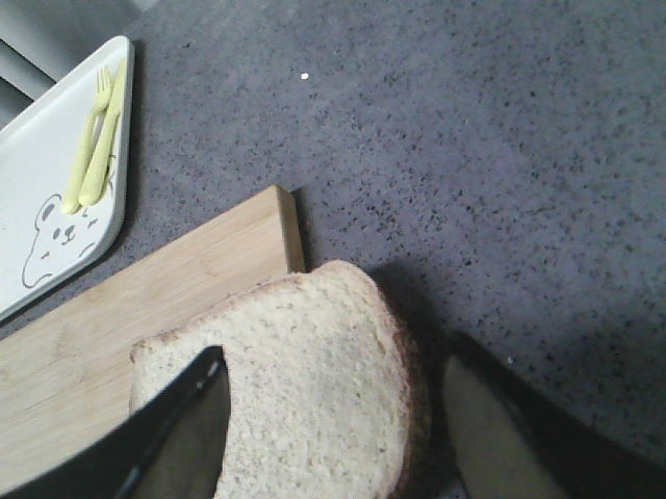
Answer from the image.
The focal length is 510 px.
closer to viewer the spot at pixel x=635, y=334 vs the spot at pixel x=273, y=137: spot at pixel x=635, y=334
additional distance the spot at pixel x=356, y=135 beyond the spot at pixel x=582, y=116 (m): 0.068
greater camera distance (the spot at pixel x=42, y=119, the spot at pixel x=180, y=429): spot at pixel x=42, y=119
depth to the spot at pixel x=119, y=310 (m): 0.307
